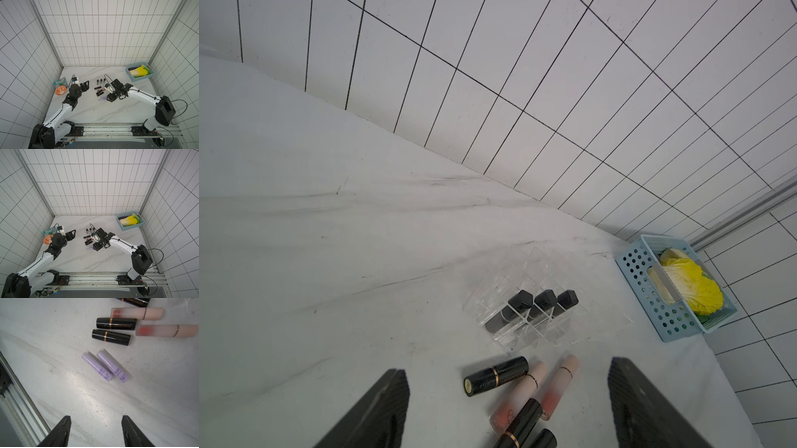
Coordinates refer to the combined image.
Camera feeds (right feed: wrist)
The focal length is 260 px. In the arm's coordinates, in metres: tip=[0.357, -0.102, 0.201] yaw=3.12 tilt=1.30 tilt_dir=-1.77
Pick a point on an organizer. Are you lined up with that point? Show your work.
Organizer: at (514, 262)
Going straight down, the gripper lands at: (369, 444)
Gap right in the image ≈ 0.152 m
Gap up in the image ≈ 0.228 m
Image right, in the arm's axes = (cos(yaw), sin(yaw)) = (cos(3.12), sin(3.12)) = (-1.000, 0.022)
Image up, in the arm's axes = (-sin(yaw), cos(yaw)) = (-0.022, -1.000)
Move = gap right × image right + gap up × image up = 0.152 × (-1.000, 0.022) + 0.228 × (-0.022, -1.000) = (-0.157, -0.225) m
New position = tip + move = (0.357, -0.102) + (-0.157, -0.225) = (0.200, -0.327) m
Length of the move = √((-0.157)² + (-0.225)²) = 0.274 m
Lined up (within 0.02 m)? 0.274 ≥ 0.02, so no
